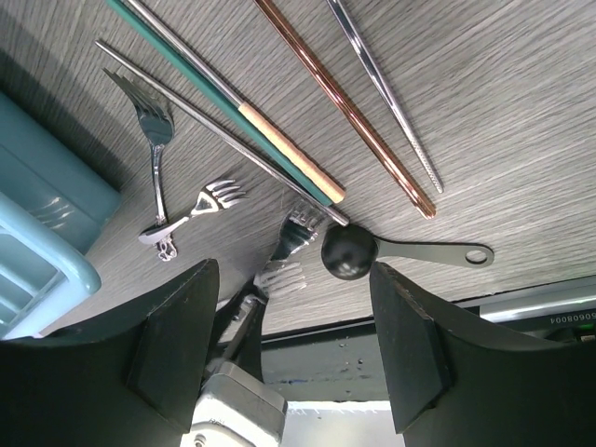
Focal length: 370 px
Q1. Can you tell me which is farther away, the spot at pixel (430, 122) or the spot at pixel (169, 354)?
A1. the spot at pixel (430, 122)

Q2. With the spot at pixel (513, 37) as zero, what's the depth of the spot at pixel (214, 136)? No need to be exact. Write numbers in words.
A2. nine centimetres

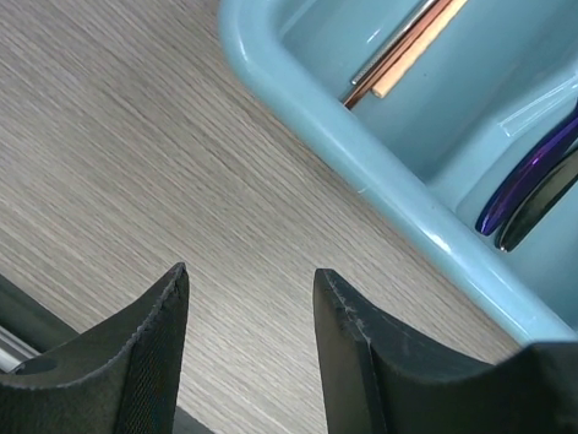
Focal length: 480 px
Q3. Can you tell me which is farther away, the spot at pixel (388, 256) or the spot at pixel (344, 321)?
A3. the spot at pixel (388, 256)

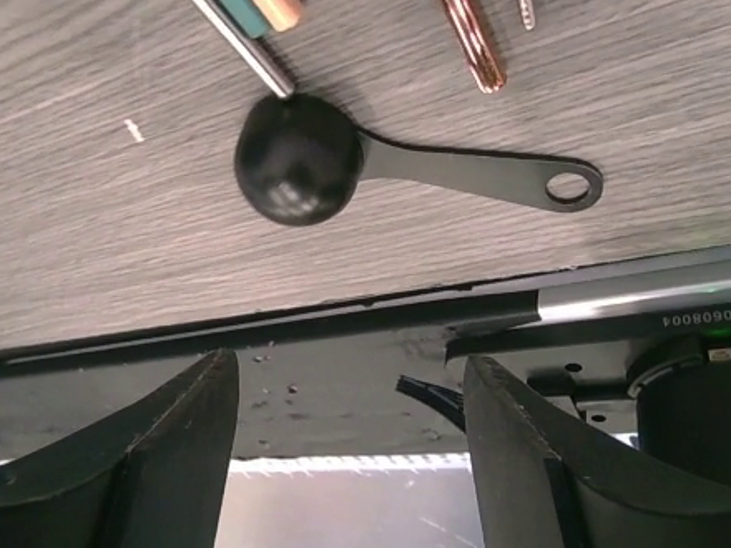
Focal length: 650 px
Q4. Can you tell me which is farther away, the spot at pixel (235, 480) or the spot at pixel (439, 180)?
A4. the spot at pixel (235, 480)

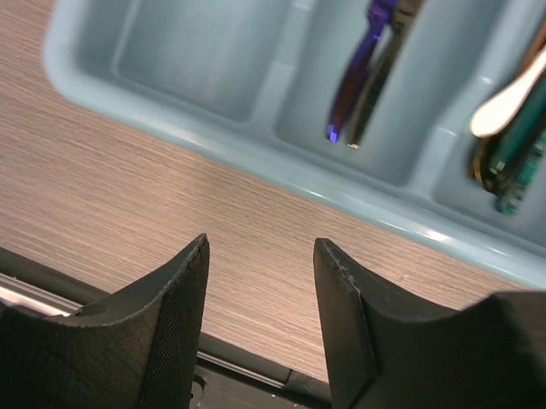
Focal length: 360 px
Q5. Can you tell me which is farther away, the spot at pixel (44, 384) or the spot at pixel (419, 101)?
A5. the spot at pixel (419, 101)

